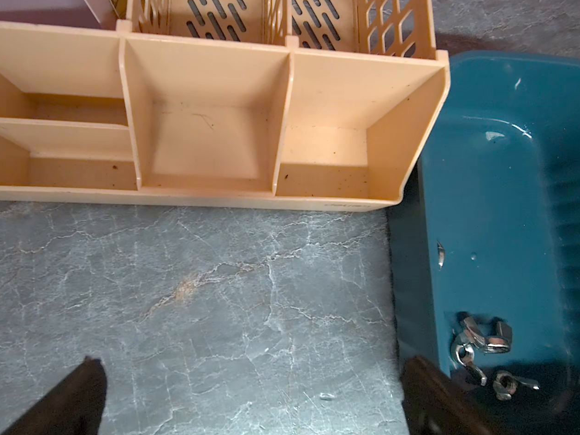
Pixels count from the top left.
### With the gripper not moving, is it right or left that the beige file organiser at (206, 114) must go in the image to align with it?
Right

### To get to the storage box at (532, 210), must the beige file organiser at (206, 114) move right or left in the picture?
Right

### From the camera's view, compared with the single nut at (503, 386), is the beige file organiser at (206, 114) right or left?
Left

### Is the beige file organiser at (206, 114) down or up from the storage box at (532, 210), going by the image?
Up

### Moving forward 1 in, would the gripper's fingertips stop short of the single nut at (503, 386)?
Yes

